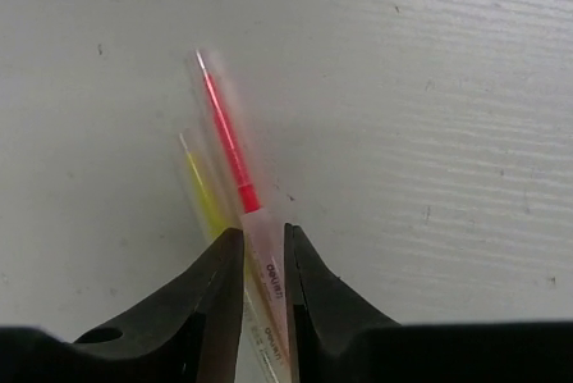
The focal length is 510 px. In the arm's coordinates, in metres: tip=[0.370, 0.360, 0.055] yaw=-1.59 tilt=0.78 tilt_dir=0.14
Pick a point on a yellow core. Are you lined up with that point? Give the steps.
Yellow core: at (204, 188)
Going straight down, the gripper lands at: (273, 226)
Error right in the image: about -0.024 m
Error up in the image: about 0.012 m
Image right, in the arm's axes = (cos(yaw), sin(yaw)) = (cos(-1.59), sin(-1.59)) = (-0.019, -1.000)
Image up, in the arm's axes = (-sin(yaw), cos(yaw)) = (1.000, -0.019)
Move = error right * image right + error up * image up = -0.024 * (-0.019, -1.000) + 0.012 * (1.000, -0.019) = (0.012, 0.024) m
Goal = tip + move = (0.370, 0.360) + (0.012, 0.024) = (0.382, 0.384) m
Length of the move = sqrt(0.012^2 + 0.024^2) = 0.027 m
Lined up (within 0.02 m)? 0.027 >= 0.02, so no
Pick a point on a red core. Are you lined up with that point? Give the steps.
Red core: at (230, 147)
Going straight down, the gripper lands at: (273, 226)
Error right in the image: about -0.014 m
Error up in the image: about 0.026 m
Image right, in the arm's axes = (cos(yaw), sin(yaw)) = (cos(-1.59), sin(-1.59)) = (-0.019, -1.000)
Image up, in the arm's axes = (-sin(yaw), cos(yaw)) = (1.000, -0.019)
Move = error right * image right + error up * image up = -0.014 * (-0.019, -1.000) + 0.026 * (1.000, -0.019) = (0.026, 0.014) m
Goal = tip + move = (0.370, 0.360) + (0.026, 0.014) = (0.396, 0.374) m
Length of the move = sqrt(0.026^2 + 0.014^2) = 0.030 m
Lined up (within 0.02 m)? 0.030 >= 0.02, so no
